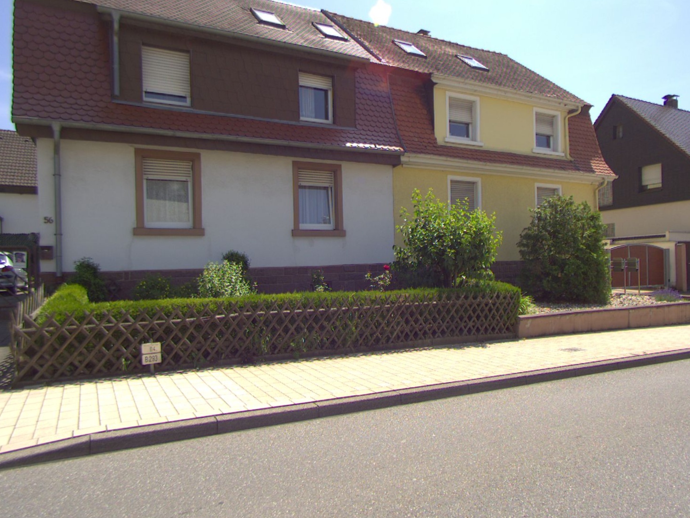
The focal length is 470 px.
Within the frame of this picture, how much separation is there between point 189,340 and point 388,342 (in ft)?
10.6

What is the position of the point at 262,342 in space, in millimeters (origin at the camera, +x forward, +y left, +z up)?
(6732, 1194, -1160)

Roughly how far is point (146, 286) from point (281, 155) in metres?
4.47

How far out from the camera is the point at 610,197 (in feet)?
79.6

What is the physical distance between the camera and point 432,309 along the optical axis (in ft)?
26.6

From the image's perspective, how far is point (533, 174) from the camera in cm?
1537

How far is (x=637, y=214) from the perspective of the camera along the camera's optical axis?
2319cm

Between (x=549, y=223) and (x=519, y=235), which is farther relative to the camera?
(x=519, y=235)

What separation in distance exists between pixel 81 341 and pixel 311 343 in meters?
3.06

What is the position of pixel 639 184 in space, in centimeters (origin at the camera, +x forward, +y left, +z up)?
(2336, -1465, 357)

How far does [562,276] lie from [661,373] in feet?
20.0

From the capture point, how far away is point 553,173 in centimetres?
1557

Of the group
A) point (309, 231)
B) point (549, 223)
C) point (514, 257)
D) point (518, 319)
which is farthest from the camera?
point (514, 257)

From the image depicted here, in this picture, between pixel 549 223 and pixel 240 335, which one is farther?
pixel 549 223

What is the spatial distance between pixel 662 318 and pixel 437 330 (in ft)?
22.3

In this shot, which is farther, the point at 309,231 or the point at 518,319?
the point at 309,231

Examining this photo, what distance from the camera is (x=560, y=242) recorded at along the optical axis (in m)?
13.2

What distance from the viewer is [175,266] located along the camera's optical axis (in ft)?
33.8

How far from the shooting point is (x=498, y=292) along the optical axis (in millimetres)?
8816

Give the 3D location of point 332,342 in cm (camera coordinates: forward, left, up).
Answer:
(724, 20, -125)

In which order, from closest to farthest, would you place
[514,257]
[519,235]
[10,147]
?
1. [519,235]
2. [514,257]
3. [10,147]

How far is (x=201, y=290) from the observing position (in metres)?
7.89

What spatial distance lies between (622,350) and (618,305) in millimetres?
3529
